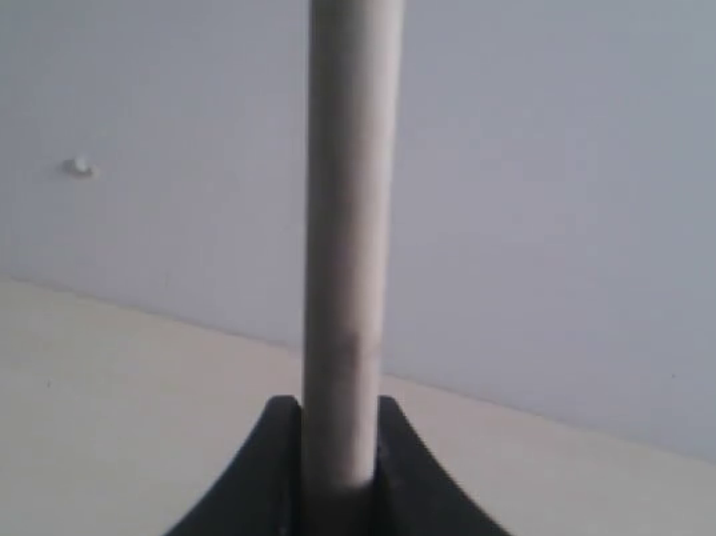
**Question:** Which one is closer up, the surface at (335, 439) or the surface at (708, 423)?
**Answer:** the surface at (335, 439)

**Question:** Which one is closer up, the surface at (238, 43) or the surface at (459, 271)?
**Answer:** the surface at (238, 43)

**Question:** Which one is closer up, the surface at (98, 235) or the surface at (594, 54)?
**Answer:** the surface at (594, 54)

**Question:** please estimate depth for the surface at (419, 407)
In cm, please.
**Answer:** 58.3 cm

